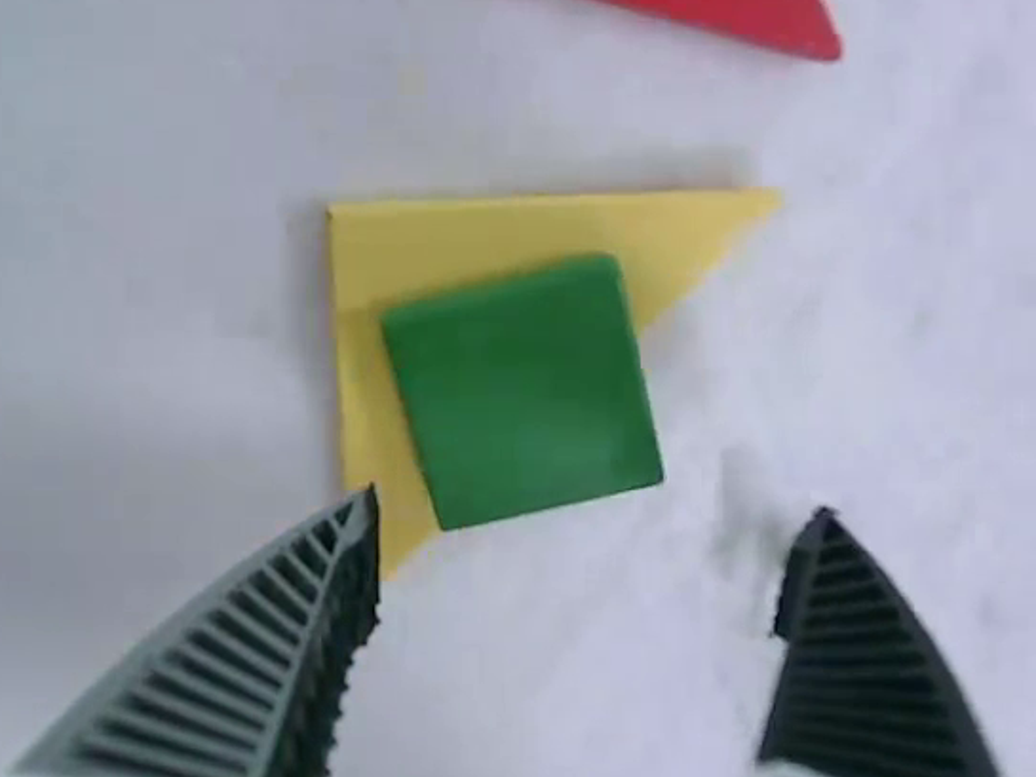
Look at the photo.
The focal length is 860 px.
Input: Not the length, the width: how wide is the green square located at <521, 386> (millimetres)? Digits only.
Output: 38
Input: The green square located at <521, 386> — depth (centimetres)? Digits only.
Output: 13.8
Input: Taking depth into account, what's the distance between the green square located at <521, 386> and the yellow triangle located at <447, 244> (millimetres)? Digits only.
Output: 26
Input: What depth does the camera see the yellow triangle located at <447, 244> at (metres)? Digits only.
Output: 0.135
